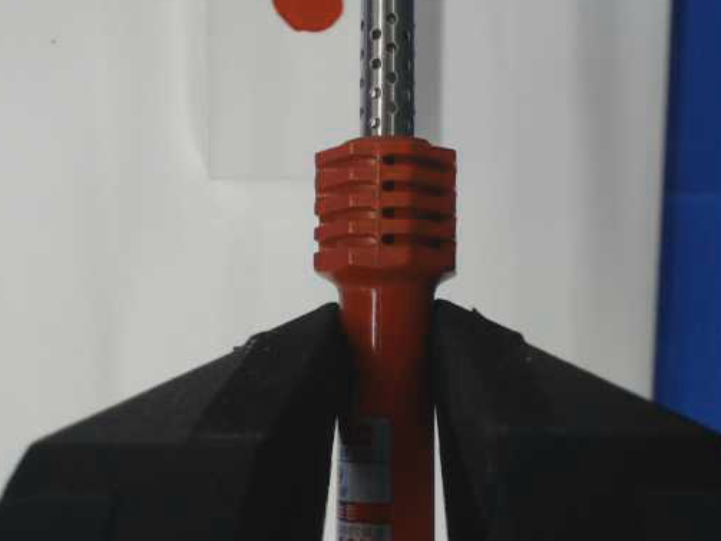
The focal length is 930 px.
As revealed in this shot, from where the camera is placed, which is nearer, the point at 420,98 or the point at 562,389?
the point at 562,389

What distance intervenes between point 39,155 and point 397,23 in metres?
0.15

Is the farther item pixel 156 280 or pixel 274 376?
pixel 156 280

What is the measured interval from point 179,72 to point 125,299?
6.8 cm

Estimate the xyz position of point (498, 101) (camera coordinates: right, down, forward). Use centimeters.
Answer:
(4.1, -5.1, 27.8)

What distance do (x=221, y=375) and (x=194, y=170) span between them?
6.82 inches

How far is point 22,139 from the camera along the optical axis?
0.27 meters

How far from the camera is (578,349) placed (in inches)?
11.58

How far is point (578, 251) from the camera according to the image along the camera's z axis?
0.29 m

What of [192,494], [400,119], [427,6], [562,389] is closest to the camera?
[192,494]

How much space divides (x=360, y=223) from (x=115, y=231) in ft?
0.47

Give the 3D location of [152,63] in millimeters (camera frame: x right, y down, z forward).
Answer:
(-59, -58, 266)

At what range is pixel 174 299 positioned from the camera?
279 millimetres

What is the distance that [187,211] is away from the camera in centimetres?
27.4

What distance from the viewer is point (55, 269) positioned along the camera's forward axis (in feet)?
0.90

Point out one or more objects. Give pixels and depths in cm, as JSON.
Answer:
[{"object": "soldering iron", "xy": [384, 236], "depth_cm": 14.9}]

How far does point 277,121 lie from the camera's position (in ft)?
0.89

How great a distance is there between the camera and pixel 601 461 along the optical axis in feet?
0.26
